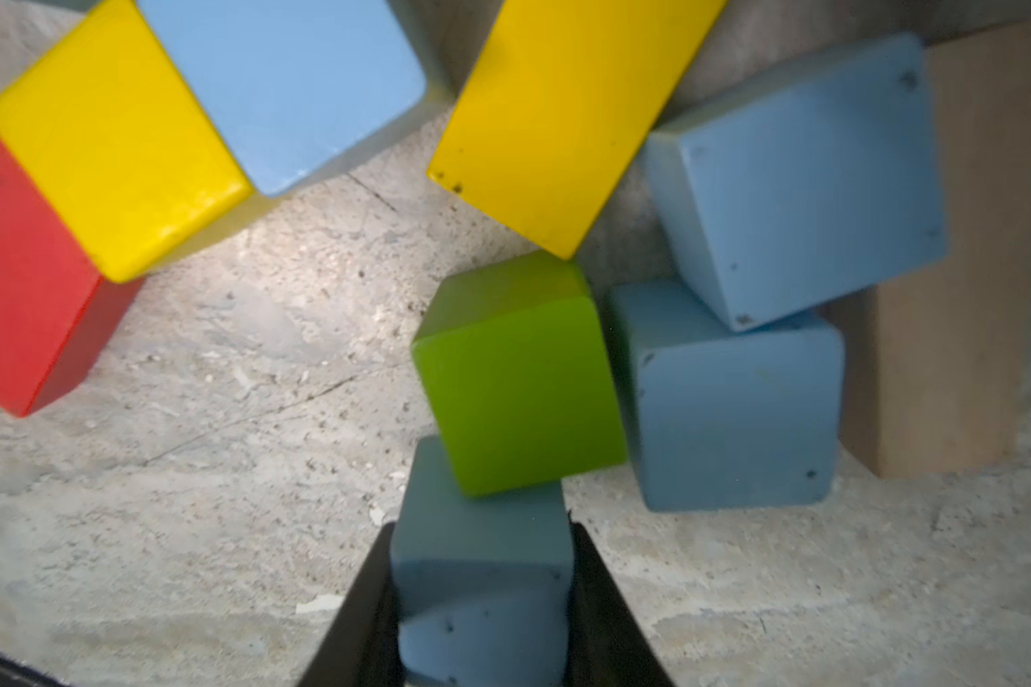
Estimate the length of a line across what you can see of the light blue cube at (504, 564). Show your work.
Actual size ≈ 2.9 cm
Opposite edges: (390, 559), (572, 568)
Size in pixels = √((572 - 390)² + (568 - 559)²) = 182 px
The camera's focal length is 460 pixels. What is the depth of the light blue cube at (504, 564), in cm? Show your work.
Distance from the camera = focal length × actual size / size in pixels = 460 × 2.9 / 182 = 7.3 cm
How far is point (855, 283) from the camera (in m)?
0.07
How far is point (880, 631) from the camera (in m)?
0.12
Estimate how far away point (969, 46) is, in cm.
6.8
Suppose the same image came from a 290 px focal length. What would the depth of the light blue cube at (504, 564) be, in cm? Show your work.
Distance from the camera = focal length × actual size / size in pixels = 290 × 2.9 / 182 = 4.6 cm
